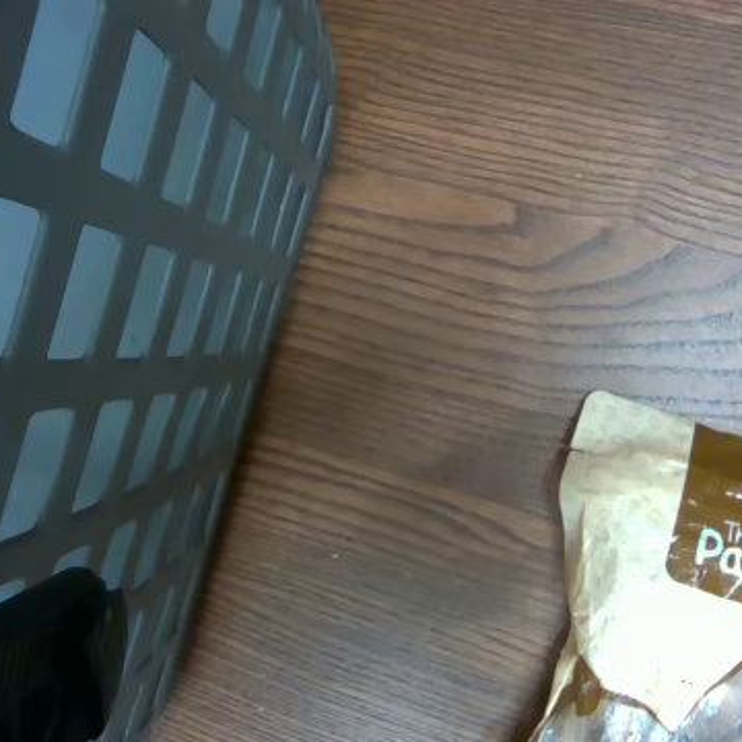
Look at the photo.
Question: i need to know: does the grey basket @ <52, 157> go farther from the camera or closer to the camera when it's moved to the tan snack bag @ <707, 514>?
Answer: farther

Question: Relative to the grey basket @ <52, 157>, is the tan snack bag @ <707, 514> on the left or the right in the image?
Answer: right

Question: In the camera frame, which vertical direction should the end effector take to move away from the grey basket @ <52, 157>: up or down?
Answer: down

